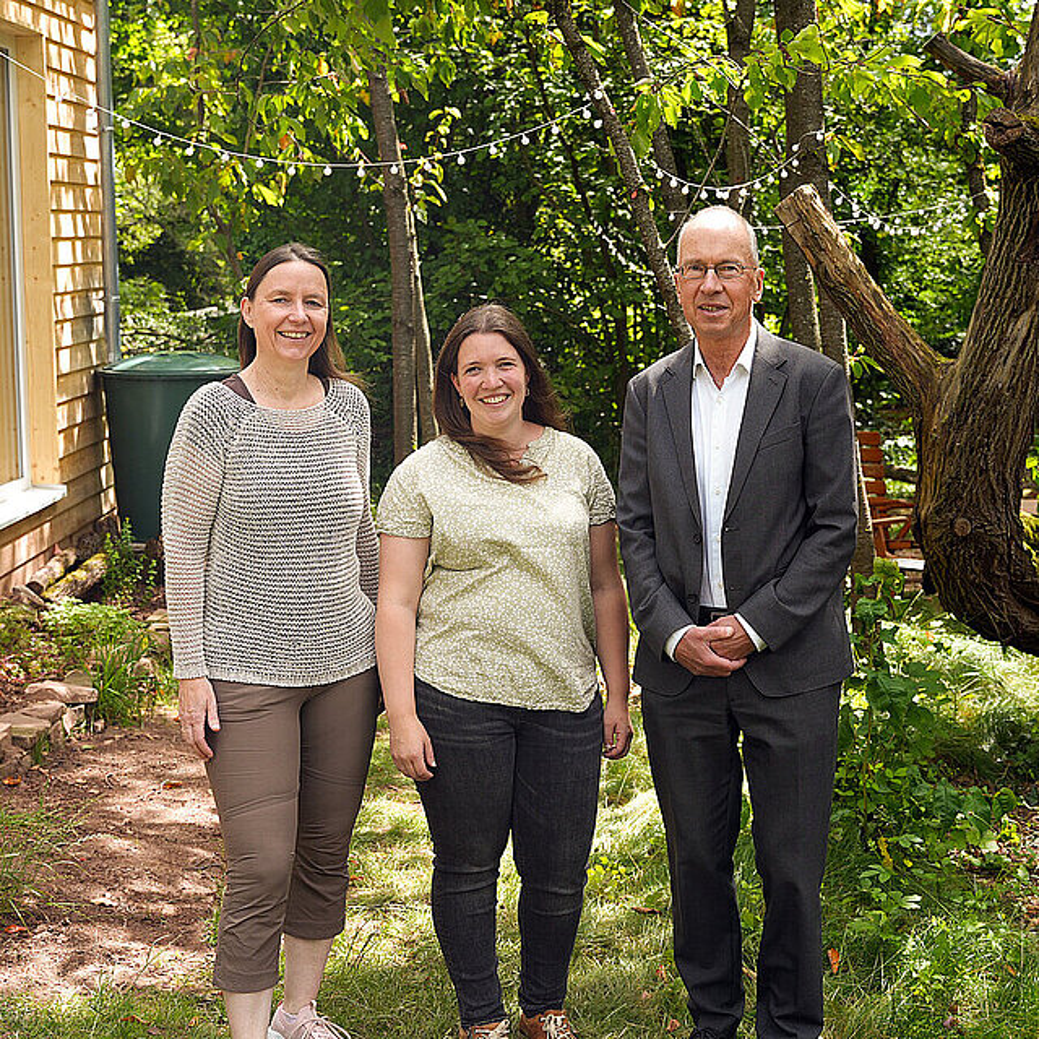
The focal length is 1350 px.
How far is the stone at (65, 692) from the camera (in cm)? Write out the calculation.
Edges: (25, 689), (98, 696)
Actual size ≈ 29.1 cm
Size in pixels = √((98 − 25)² + (696 − 689)²) = 73 px
Distance from the camera = focal length × actual size ÷ size in pixels = 1350 × 29.1 ÷ 73 = 538.2 cm
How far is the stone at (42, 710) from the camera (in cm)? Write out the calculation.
Edges: (25, 705), (60, 718)
Actual size ≈ 14.3 cm
Size in pixels = √((60 − 25)² + (718 − 705)²) = 37 px
Distance from the camera = focal length × actual size ÷ size in pixels = 1350 × 14.3 ÷ 37 = 521.8 cm
